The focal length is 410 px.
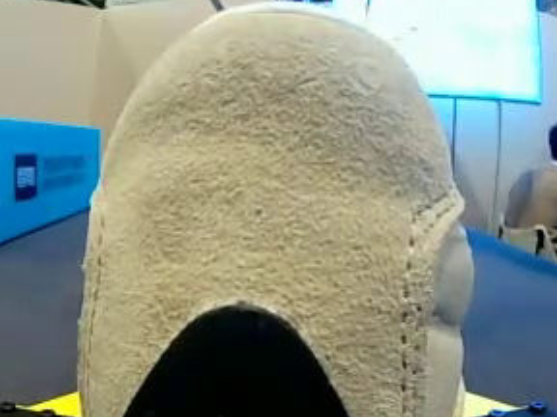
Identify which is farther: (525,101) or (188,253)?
(525,101)

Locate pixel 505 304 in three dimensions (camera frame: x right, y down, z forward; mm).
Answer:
(180, 73, 281)

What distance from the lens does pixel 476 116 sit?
1951mm

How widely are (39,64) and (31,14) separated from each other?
1.146 ft

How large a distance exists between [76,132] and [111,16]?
244.1 centimetres

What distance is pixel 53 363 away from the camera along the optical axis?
170 millimetres

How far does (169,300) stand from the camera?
0.170 ft

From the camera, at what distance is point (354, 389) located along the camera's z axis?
0.048 meters

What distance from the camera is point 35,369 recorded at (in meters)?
0.160

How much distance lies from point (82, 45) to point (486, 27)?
7.997 ft

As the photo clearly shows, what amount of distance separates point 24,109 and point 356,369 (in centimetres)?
275.4

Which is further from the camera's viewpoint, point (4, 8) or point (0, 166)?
point (4, 8)

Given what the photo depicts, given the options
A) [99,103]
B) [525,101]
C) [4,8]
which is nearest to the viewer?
[525,101]

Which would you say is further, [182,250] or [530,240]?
[530,240]

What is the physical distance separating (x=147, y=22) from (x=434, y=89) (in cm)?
188.4

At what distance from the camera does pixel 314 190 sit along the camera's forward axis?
0.174 feet

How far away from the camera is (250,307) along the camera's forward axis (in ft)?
0.161

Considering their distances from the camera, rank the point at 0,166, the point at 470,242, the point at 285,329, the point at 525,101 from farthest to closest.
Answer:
the point at 525,101 > the point at 470,242 > the point at 0,166 > the point at 285,329

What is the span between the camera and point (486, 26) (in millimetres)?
1569

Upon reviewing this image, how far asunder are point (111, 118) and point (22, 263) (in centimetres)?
250.9

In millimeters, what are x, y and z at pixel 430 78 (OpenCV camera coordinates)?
(708, -618, 1758)

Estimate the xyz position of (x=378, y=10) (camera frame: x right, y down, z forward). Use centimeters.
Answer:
(50.1, -100.7, 185.7)

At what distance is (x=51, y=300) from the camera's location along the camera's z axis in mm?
249
